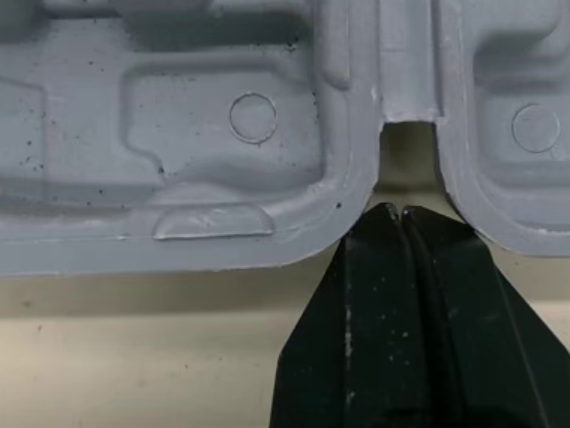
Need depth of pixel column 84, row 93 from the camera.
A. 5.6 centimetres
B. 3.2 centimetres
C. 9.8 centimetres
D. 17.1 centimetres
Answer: C
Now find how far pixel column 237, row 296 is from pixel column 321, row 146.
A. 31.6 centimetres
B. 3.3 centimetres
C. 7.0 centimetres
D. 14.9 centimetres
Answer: B
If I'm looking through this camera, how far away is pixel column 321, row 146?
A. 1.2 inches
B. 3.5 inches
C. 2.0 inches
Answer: B
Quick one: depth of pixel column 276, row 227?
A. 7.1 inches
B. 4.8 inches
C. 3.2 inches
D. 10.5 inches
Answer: C
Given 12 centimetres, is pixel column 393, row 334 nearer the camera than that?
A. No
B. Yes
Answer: B
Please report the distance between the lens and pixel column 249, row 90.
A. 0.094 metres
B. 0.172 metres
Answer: A
